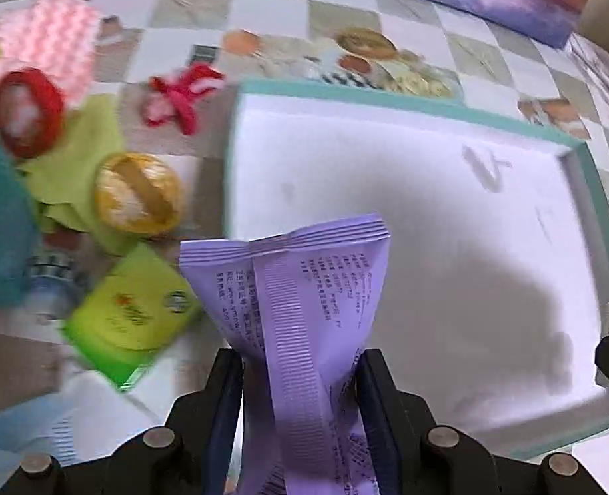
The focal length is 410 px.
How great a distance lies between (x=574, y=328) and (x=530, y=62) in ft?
0.920

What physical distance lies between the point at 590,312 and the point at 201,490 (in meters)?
0.311

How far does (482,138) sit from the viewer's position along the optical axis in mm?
292

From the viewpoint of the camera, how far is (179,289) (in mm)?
191

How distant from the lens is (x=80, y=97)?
22.8cm

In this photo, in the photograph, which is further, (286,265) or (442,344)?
(442,344)

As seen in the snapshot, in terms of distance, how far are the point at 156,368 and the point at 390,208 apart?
0.167 m

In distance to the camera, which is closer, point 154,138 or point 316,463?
point 316,463

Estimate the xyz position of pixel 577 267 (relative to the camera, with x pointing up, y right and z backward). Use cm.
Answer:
(-1.5, 21.6, -27.1)

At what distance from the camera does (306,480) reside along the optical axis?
3.63 inches

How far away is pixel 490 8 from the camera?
1.186 feet

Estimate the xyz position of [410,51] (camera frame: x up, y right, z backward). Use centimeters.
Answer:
(17.1, 9.3, -31.8)

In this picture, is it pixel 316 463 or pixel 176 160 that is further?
pixel 176 160

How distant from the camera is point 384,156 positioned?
26.7 centimetres

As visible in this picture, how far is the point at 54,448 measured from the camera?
0.550 feet

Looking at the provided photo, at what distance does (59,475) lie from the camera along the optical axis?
0.060 m

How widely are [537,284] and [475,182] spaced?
8.6cm
